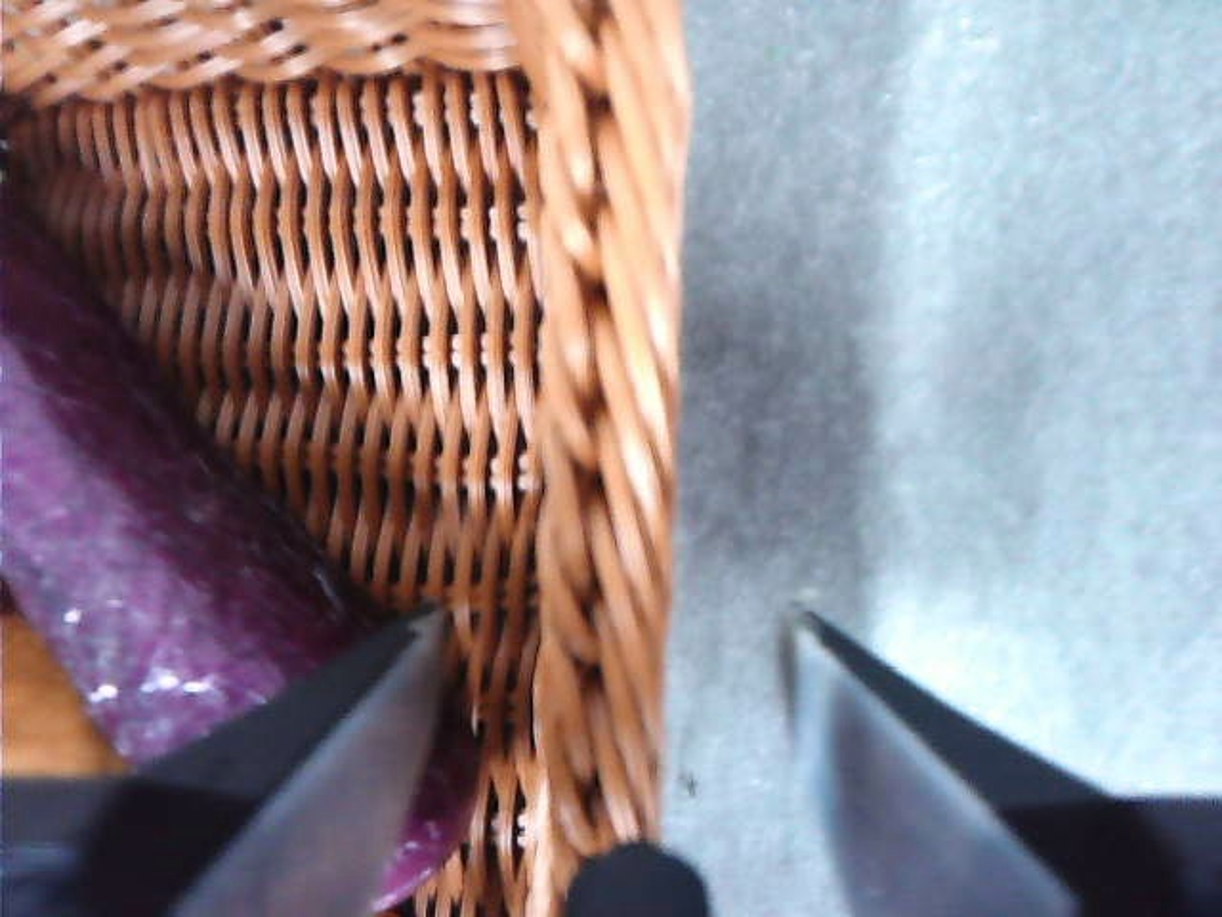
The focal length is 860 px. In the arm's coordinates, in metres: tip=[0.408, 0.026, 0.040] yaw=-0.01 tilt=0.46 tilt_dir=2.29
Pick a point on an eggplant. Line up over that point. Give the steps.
Eggplant: pixel (132, 554)
Where the gripper would land: (625, 622)
Offset right in the image ≈ -0.061 m
Offset up in the image ≈ 0.011 m
Image right, in the arm's axes = (cos(yaw), sin(yaw)) = (cos(-0.01), sin(-0.01)) = (1.000, -0.010)
Image up, in the arm's axes = (-sin(yaw), cos(yaw)) = (0.010, 1.000)
Move = offset right * image right + offset up * image up = -0.061 * (1.000, -0.010) + 0.011 * (0.010, 1.000) = (-0.061, 0.012) m
New position = tip + move = (0.408, 0.026) + (-0.061, 0.012) = (0.347, 0.038) m
Distance to move = sqrt((-0.061)^2 + 0.012^2) = 0.062 m
Lined up to begin with (within 0.02 m)? 0.062 >= 0.02, so no
